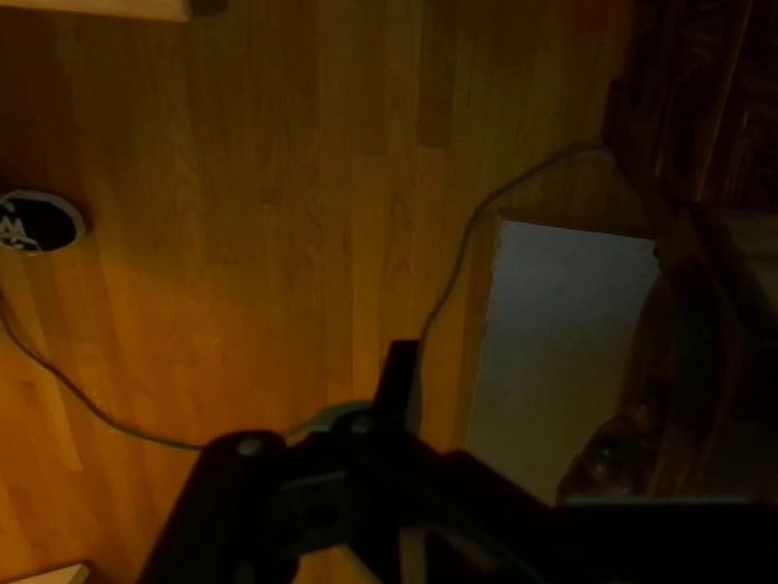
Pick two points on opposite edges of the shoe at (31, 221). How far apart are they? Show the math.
Physical span: about 11.7 cm
Edge pixels: (31, 191), (31, 252)
Span in the image = 252 - 191 = 61 px
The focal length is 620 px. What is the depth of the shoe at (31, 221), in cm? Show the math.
Distance from the camera = focal length * physical span / span in the image = 620 * 11.7 / 61 = 118.9 cm
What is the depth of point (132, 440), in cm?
148.6
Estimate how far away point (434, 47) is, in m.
0.98
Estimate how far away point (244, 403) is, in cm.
139.2
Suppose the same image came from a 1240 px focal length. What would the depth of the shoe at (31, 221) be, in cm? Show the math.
Distance from the camera = focal length * physical span / span in the image = 1240 * 11.7 / 61 = 237.8 cm
